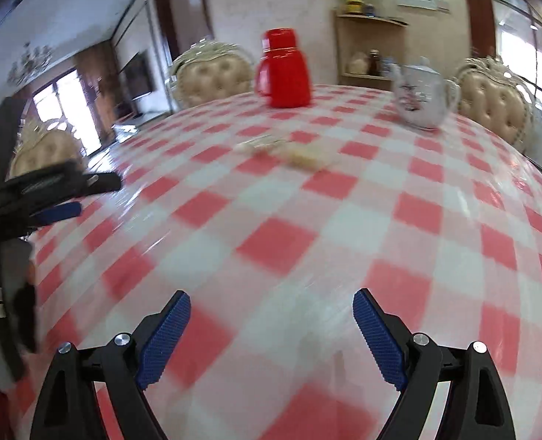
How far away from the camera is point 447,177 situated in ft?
0.84

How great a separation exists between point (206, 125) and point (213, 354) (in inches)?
21.87

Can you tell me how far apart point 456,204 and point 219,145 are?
1.323ft

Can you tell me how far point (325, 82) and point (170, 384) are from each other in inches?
55.22

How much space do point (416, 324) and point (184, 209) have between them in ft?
0.88

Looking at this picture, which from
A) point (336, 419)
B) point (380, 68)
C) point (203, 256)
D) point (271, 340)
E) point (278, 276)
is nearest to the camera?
point (336, 419)

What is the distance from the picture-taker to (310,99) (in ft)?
1.88

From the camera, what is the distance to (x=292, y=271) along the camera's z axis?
18.0cm

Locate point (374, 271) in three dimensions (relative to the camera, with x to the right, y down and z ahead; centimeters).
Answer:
(8.4, 4.1, 16.8)

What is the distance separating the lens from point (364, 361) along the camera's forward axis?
116 millimetres

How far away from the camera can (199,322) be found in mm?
153

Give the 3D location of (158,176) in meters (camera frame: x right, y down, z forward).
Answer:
(-0.193, -0.076, 0.353)

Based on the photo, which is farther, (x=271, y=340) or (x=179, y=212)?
(x=179, y=212)

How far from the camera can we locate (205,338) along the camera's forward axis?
0.14 m

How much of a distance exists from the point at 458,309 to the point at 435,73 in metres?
0.47

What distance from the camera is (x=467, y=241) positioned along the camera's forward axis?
169 mm

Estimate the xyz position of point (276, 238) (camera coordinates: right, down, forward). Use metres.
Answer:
(0.005, 0.017, 0.210)

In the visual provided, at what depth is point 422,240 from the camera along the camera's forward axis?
0.18 metres

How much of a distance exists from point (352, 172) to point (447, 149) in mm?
245

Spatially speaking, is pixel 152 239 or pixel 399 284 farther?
pixel 152 239

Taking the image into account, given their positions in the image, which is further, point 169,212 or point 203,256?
point 169,212

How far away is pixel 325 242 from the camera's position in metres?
0.20

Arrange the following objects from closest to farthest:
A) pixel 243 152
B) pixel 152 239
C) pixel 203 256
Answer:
pixel 203 256 < pixel 152 239 < pixel 243 152
